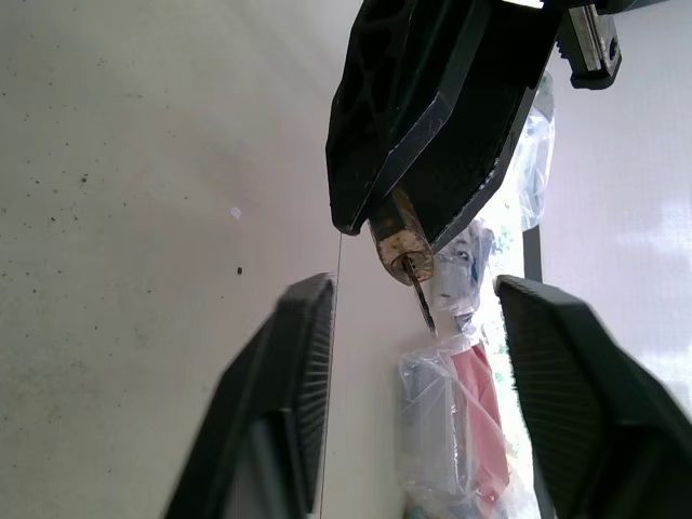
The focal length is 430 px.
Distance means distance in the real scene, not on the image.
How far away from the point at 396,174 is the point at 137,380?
114mm

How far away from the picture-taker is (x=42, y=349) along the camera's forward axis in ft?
0.393

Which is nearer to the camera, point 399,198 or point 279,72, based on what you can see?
point 399,198

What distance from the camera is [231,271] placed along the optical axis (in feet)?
0.641

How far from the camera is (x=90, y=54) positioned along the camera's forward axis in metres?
0.143

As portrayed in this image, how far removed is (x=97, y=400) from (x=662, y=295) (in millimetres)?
745

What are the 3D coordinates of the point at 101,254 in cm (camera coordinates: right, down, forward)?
(-7.9, -0.1, 13.9)

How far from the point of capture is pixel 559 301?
0.078 m

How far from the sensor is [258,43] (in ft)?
0.773

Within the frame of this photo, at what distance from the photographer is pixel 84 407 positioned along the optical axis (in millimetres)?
128

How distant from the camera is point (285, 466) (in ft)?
0.211

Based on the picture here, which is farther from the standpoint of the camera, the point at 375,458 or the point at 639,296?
the point at 639,296

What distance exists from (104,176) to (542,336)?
0.461ft

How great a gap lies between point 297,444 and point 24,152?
11.8cm

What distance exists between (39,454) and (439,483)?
290mm

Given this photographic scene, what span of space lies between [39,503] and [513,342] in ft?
0.427

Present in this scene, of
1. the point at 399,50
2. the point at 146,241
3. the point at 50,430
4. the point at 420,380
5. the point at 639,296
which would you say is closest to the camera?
the point at 399,50

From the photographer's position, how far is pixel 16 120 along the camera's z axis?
0.121 metres

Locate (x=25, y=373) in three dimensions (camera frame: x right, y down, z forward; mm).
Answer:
(-86, 31, 115)

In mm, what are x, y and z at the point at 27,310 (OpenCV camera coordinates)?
(-87, 14, 118)

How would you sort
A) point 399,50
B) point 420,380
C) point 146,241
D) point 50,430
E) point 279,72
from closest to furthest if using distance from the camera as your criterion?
point 399,50 < point 50,430 < point 146,241 < point 279,72 < point 420,380

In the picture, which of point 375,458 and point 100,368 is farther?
point 375,458

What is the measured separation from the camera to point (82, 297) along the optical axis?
0.432ft
